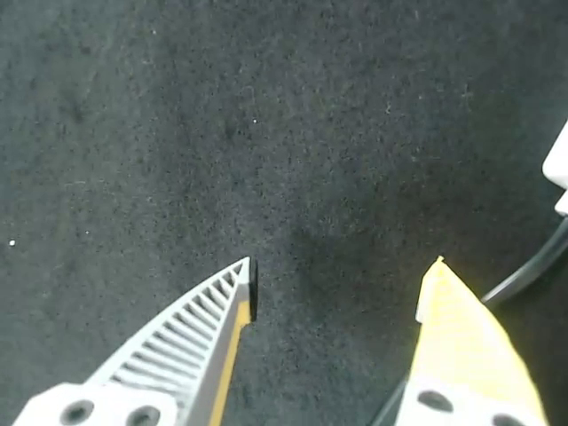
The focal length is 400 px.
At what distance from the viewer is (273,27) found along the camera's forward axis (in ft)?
0.555

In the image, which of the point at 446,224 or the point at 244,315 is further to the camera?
the point at 446,224

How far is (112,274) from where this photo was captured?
0.616 ft

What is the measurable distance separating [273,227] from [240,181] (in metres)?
0.025

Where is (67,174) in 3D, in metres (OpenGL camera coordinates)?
(-0.106, 0.018, -0.197)

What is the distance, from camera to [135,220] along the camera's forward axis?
18.5 centimetres

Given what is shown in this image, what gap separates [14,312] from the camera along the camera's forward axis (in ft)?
0.669

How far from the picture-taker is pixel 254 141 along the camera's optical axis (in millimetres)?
170

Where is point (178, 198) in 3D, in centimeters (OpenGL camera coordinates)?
(-4.7, 0.6, -17.9)

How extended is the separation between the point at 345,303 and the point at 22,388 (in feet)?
0.559

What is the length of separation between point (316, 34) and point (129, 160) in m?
0.101

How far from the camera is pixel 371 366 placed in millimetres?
154

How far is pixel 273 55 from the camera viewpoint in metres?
0.169

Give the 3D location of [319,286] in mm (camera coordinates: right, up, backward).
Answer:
(14, -30, -160)

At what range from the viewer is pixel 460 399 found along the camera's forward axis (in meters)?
0.076

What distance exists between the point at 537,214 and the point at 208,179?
0.417ft

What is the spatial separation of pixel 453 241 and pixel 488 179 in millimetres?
25

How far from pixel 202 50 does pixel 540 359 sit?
7.05 inches

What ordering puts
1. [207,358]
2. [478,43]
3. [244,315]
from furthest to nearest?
[478,43] → [244,315] → [207,358]

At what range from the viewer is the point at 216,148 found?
0.175 m

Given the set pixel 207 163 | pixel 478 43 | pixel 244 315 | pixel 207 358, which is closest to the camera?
pixel 207 358

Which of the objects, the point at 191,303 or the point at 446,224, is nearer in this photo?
the point at 191,303

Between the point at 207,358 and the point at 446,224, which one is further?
the point at 446,224
